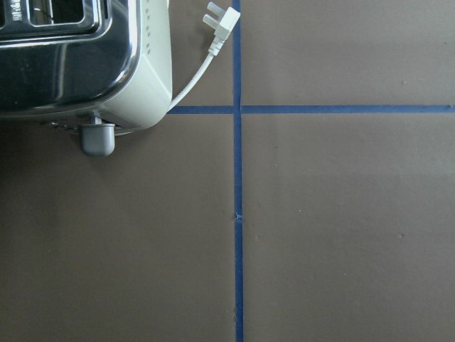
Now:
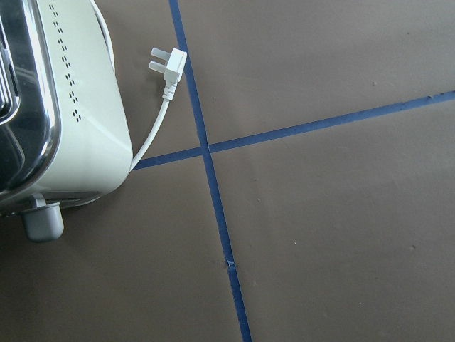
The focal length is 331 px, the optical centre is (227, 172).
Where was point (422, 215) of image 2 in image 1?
[416, 209]
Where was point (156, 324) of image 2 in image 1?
[160, 256]
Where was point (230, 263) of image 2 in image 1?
[238, 216]
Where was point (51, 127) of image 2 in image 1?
[131, 57]
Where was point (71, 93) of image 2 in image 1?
[147, 27]
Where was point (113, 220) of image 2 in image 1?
[139, 156]
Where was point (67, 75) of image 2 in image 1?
[147, 9]
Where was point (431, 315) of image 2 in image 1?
[402, 296]
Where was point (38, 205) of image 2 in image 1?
[96, 122]
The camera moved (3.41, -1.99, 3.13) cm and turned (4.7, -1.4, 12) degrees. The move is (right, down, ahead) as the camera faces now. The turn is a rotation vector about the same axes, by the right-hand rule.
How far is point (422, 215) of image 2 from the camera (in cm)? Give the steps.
In image 1: (416, 209)
Lens distortion: small
Corrected for the turn = (416, 209) rotated by (-4.7, 1.4, -12) degrees = (435, 195)
Parallax in y = 195 - 215 = -20 px
Pixels from centre = 195 - 172 = 23 px
Depth = (focal length × move down - pixels from centre × move ahead) / parallax = (331 × (-1.99) - 23 × 3.13) / (-20) = (-658.69 - 71.99) / (-20) = -730.68 / (-20) = 36.5 cm
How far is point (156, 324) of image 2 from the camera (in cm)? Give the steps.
In image 1: (160, 256)
Lens distortion: small
Corrected for the turn = (160, 256) rotated by (-4.7, 1.4, -12) degrees = (189, 297)
Parallax in x = 189 - 156 = 33 px
Pixels from centre = 189 - 227 = -38 px
Depth = (focal length × move right - pixels from centre × move ahead) / parallax = (331 × 3.41 - (-38) × 3.13) / 33 = (1128.71 - (-118.94)) / 33 = 1247.65 / 33 = 37.8 cm
